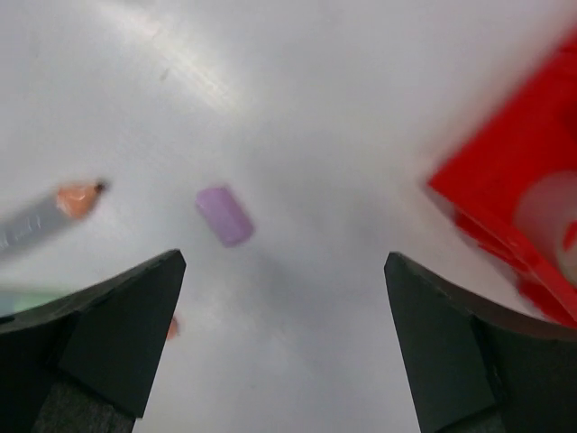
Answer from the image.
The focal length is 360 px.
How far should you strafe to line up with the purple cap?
My estimate is 0.051 metres to the left.
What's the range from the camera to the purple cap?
Somewhere near 0.254 metres.
